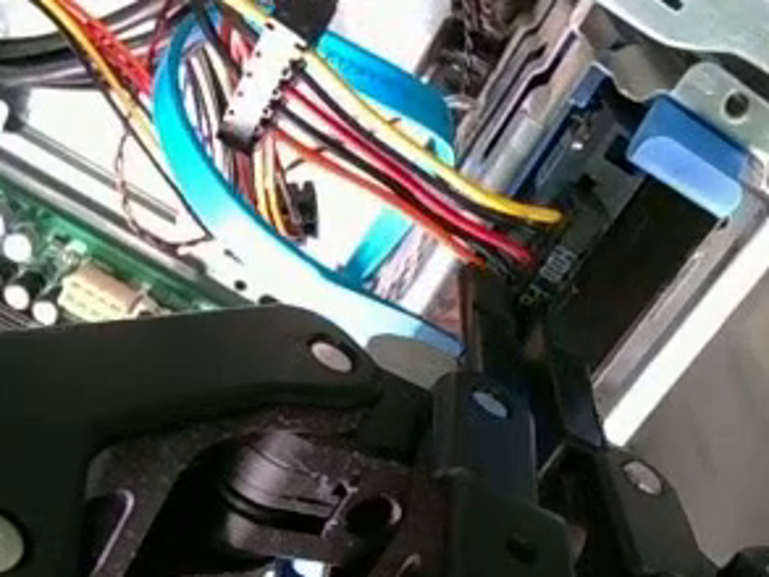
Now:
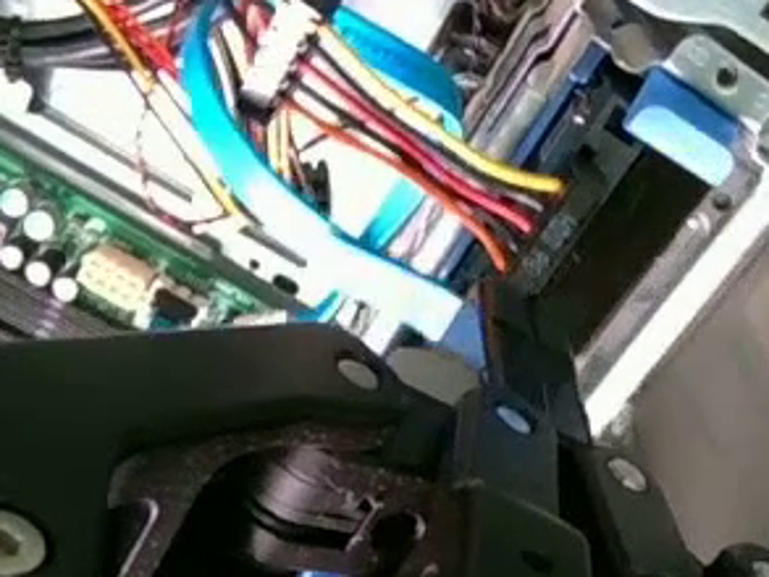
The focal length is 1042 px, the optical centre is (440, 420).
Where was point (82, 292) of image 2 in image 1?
[63, 315]
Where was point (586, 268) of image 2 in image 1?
[587, 303]
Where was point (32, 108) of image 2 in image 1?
[9, 128]
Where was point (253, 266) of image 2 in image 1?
[238, 286]
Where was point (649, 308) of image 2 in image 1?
[655, 342]
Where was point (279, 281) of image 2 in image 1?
[265, 300]
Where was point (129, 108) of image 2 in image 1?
[109, 129]
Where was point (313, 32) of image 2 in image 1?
[298, 58]
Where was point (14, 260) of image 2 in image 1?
out of view
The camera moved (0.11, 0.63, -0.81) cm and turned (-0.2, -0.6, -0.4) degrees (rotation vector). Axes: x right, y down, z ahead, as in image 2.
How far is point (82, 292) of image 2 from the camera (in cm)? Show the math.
Match in image 1: (63, 315)
Lens distortion: small
Corrected for the turn = (63, 315) rotated by (0.2, 0.6, 0.4) degrees = (76, 309)
Disparity in y = 309 - 292 = 17 px
Pixels from centre = 309 - 420 = -111 px
Depth = (focal length * move down - pixels from centre * move ahead) / disparity = (1042 * 0.63 - (-111) * (-0.81)) / 17 = (656.46 - 89.91) / 17 = 566.55 / 17 = 33.3 cm
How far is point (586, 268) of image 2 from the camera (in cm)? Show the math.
Match in image 1: (587, 303)
Lens distortion: small
Corrected for the turn = (587, 303) rotated by (0.2, 0.6, 0.4) degrees = (599, 300)
Disparity in y = 300 - 268 = 32 px
Pixels from centre = 300 - 420 = -120 px
Depth = (focal length * move down - pixels from centre * move ahead) / disparity = (1042 * 0.63 - (-120) * (-0.81)) / 32 = (656.46 - 97.2) / 32 = 559.26 / 32 = 17.5 cm
